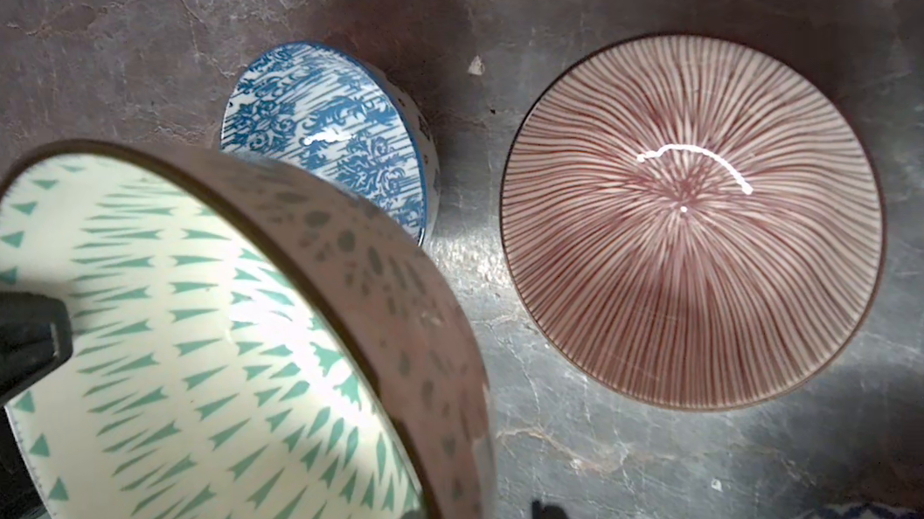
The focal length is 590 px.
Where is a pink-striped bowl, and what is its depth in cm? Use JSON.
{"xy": [691, 195], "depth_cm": 22.5}
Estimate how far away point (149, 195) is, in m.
0.124
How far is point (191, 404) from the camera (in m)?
0.153
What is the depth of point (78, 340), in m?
0.135
